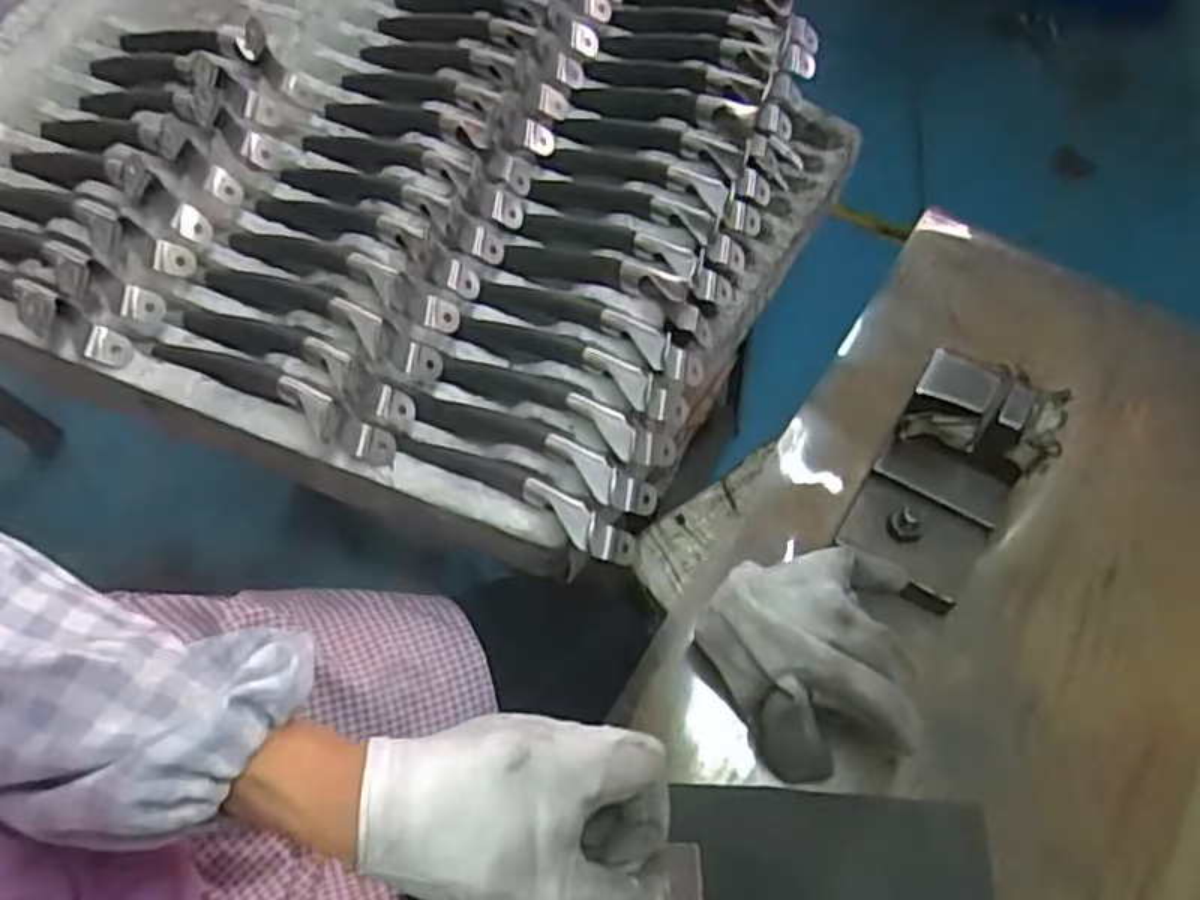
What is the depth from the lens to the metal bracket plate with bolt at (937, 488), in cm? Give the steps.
Edges: (1015, 371), (878, 614)
Physical size parallel to the image plane ≈ 13.1 cm
Size in the image = √((1015 - 878)² + (614 - 371)²) = 279 px
Focal length ≈ 890 px
Distance = focal length · physical size / size in the image = 890 · 13.1 / 279 = 41.8 cm
